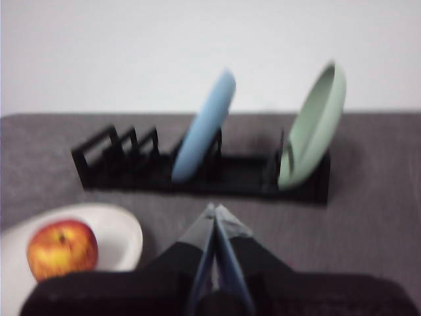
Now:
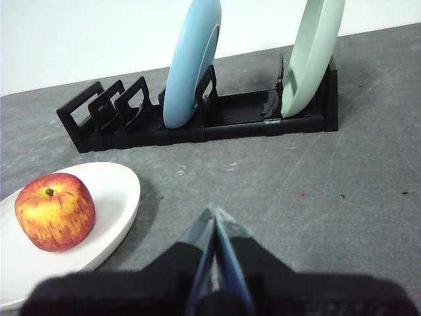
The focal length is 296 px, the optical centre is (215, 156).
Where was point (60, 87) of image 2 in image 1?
[69, 116]
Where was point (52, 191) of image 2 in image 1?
[64, 238]
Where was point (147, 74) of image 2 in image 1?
[156, 119]
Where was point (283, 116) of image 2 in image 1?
[280, 188]
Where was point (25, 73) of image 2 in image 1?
[38, 98]
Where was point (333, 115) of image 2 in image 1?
[323, 192]
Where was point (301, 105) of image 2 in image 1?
[297, 180]
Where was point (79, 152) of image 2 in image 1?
[84, 189]
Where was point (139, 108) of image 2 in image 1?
[147, 157]
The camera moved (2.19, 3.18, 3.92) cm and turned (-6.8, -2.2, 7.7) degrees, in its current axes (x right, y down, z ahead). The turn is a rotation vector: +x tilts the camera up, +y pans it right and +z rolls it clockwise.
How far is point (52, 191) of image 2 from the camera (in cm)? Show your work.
In image 1: (64, 238)
Lens distortion: small
With the camera's turn undone = (64, 238) rotated by (6.8, 2.2, -7.7) degrees = (91, 218)
Disparity in x = 91 - 52 = 39 px
Pixels from centre = 91 - 215 = -124 px
Depth = (focal length · move right - pixels from centre · move ahead) / disparity = (296 · 2.19 - (-124) · 3.92) / 39 = (648.24 - (-486.08)) / 39 = 1134.32 / 39 = 29.1 cm
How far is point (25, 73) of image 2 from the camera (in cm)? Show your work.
In image 1: (38, 98)
Lens distortion: small
With the camera's turn undone = (38, 98) rotated by (6.8, 2.2, -7.7) degrees = (40, 86)
Disparity in x = 40 - 25 = 15 px
Pixels from centre = 40 - 215 = -175 px
Depth = (focal length · move right - pixels from centre · move ahead) / disparity = (296 · 2.19 - (-175) · 3.92) / 15 = (648.24 - (-686)) / 15 = 1334.24 / 15 = 88.9 cm
